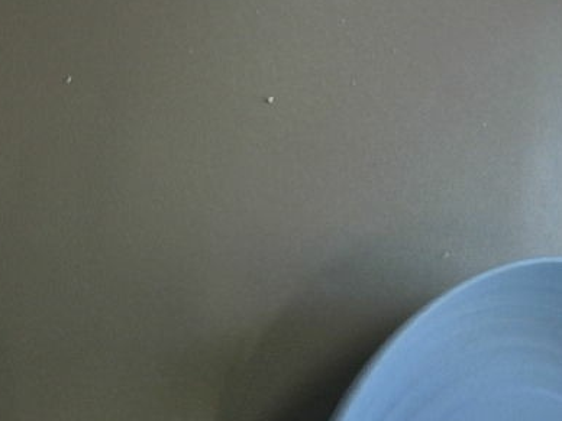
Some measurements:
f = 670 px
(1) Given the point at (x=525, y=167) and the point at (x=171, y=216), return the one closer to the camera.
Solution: The point at (x=171, y=216).
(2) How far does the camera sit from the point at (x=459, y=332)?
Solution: 0.235 m or so.
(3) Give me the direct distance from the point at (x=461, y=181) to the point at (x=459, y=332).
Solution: It's about 0.062 m.
